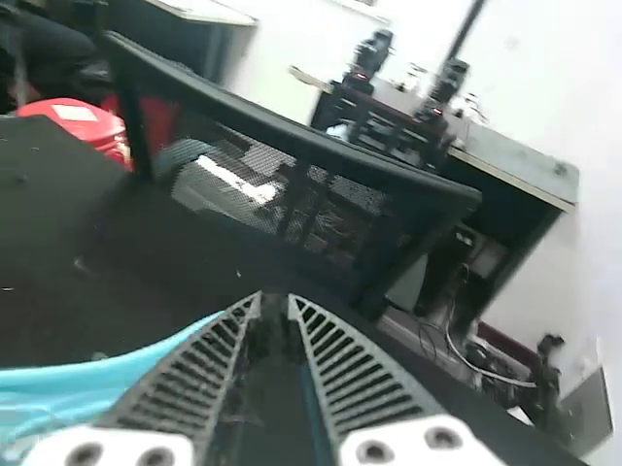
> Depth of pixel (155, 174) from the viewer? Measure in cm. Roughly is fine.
60 cm
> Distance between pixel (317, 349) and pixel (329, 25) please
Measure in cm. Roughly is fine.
204 cm
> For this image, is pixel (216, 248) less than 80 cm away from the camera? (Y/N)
Y
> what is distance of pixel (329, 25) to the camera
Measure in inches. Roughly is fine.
75 in
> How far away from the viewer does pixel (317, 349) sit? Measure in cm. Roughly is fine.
11 cm
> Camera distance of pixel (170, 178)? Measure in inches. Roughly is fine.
23 in
